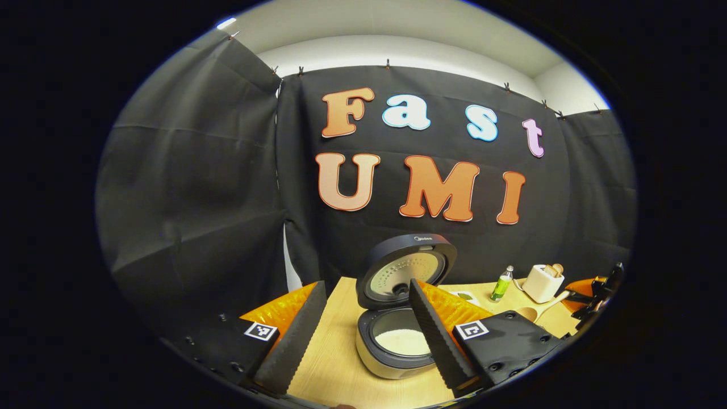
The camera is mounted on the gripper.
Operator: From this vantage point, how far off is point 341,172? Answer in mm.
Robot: The distance between the lens and point 341,172 is 872mm.
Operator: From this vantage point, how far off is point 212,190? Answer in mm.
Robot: The distance between the lens and point 212,190 is 495mm.
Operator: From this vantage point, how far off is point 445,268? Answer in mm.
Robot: The distance between the lens and point 445,268 is 386mm.
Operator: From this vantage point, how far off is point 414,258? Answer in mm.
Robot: The distance between the lens and point 414,258 is 351mm.
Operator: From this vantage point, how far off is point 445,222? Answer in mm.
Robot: The distance between the lens and point 445,222 is 803mm.
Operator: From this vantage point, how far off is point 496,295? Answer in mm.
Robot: The distance between the lens and point 496,295 is 553mm.
